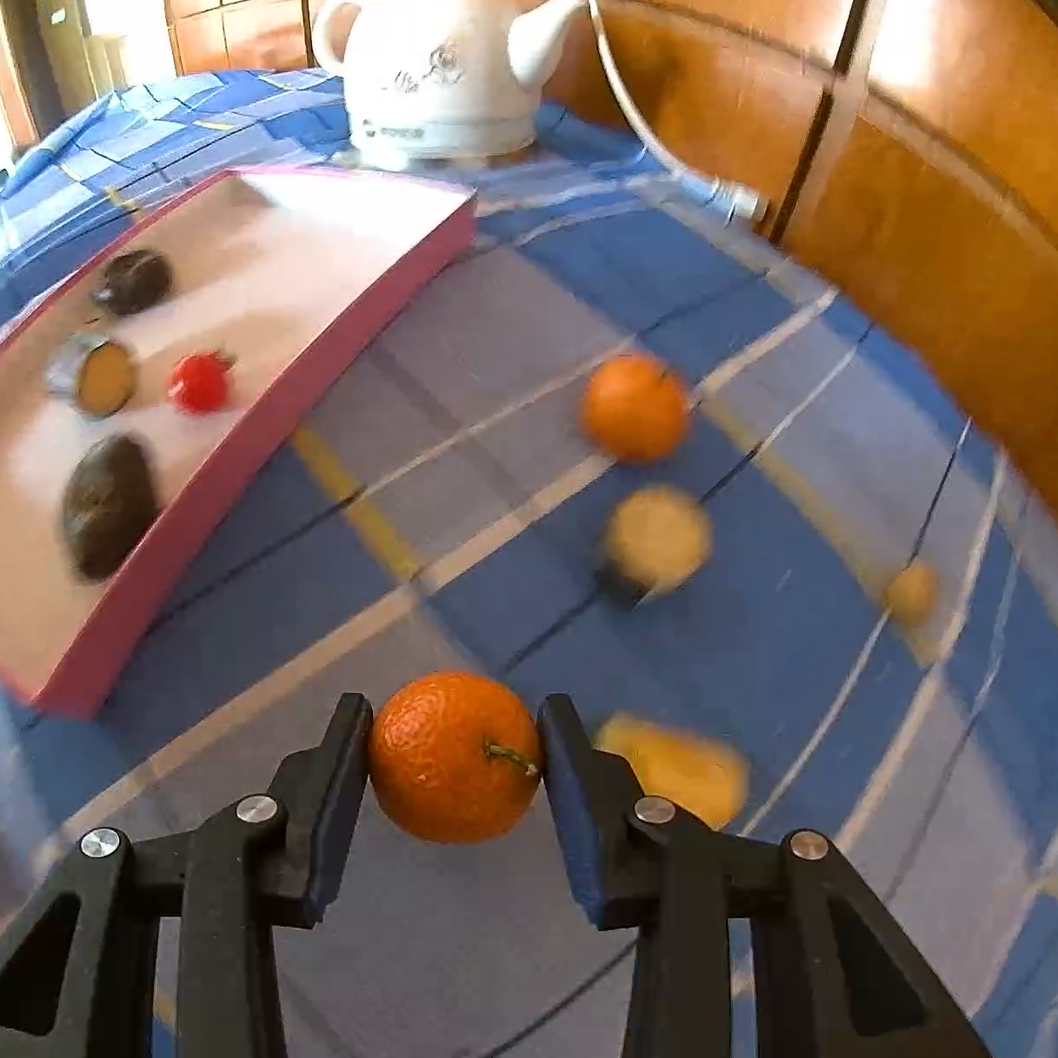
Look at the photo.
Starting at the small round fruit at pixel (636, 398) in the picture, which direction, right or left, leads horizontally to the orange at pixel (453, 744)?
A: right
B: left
B
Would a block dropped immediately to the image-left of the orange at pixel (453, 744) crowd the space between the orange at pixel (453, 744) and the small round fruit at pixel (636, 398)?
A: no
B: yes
A
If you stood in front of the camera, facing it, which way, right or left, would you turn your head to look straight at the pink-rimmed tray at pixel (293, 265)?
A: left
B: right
B
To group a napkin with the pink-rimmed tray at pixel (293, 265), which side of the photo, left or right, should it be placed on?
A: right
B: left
B
